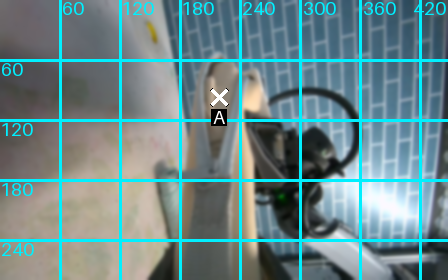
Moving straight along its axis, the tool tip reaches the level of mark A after 6cm.
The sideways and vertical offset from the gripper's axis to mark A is 0cm to the right and 7cm up.
